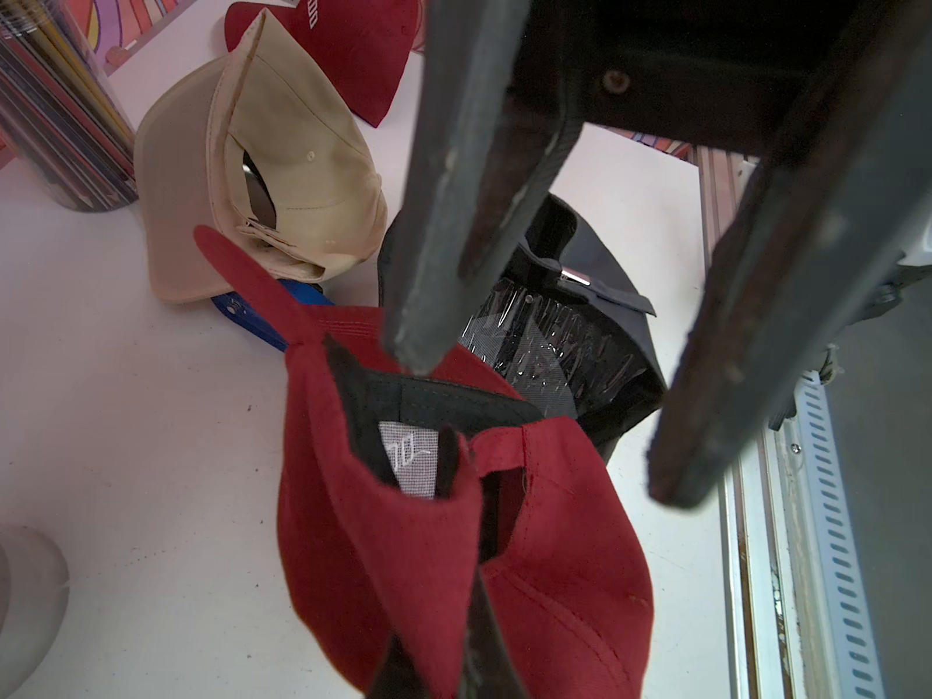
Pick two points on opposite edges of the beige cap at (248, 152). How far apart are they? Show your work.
Actual size ≈ 19.7 cm
Edges: (135, 170), (360, 135)
Apparent size = sqrt((360 - 135)^2 + (170 - 135)^2) = 228 px
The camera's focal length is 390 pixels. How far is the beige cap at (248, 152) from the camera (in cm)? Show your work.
Distance = focal length * actual size / apparent size = 390 * 19.7 / 228 = 33.7 cm
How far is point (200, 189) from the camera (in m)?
0.327
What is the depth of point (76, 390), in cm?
29.0
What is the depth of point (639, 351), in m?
0.235
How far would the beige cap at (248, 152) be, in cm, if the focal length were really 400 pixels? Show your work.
Distance = focal length * actual size / apparent size = 400 * 19.7 / 228 = 34.6 cm
